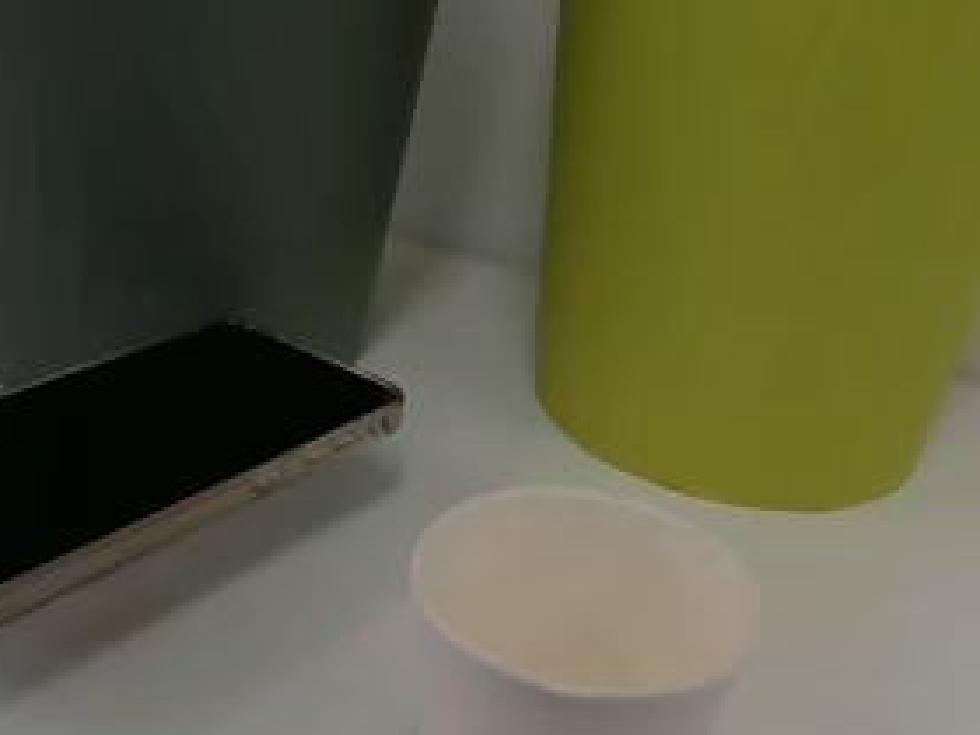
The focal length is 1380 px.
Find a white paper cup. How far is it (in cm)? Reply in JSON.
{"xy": [575, 712], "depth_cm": 25.1}
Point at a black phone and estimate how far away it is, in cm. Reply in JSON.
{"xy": [106, 460], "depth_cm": 36.3}
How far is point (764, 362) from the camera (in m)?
0.462
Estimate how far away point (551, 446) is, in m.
0.503
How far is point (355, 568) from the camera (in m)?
0.410
